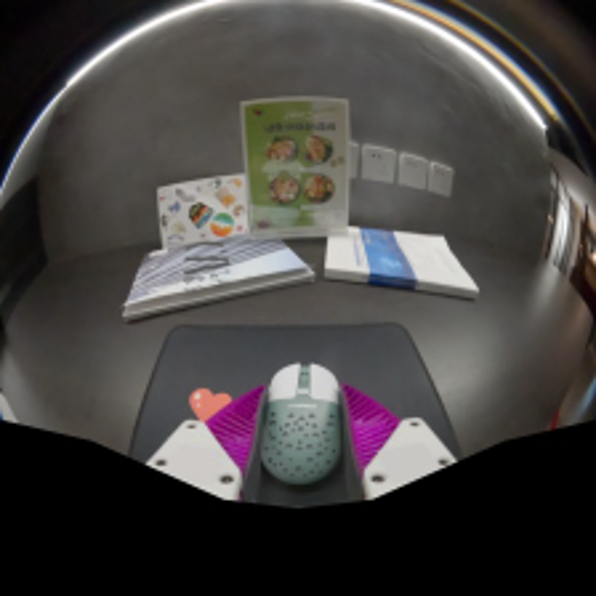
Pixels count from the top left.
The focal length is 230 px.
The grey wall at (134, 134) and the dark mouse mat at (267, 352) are 0.61 m apart.
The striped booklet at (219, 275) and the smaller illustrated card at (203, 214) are 0.21 m apart.
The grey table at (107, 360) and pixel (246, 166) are 0.41 m apart.
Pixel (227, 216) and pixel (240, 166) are 0.12 m apart.
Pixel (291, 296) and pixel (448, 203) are 0.56 m apart.
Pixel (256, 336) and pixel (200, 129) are 0.48 m apart.
